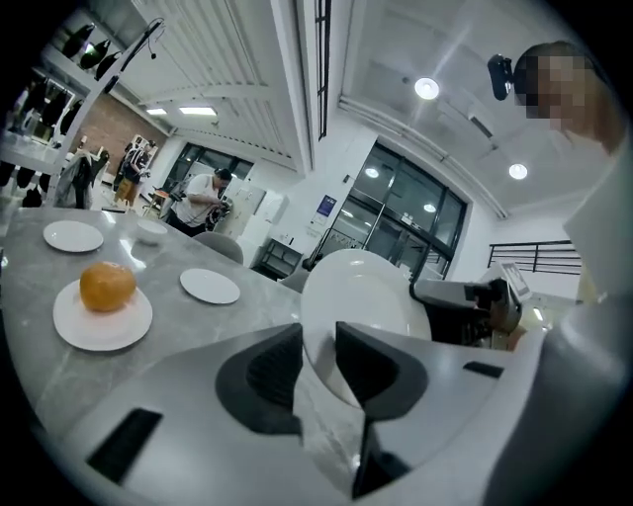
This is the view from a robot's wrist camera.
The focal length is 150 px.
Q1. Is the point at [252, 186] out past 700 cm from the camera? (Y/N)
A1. N

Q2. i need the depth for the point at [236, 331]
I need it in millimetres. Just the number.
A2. 249

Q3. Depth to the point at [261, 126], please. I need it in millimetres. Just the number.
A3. 2358

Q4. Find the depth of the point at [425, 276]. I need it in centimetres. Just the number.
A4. 355.2

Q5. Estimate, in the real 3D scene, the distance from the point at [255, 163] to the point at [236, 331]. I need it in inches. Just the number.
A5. 162.6

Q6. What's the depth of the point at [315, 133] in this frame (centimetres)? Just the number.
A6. 219.1

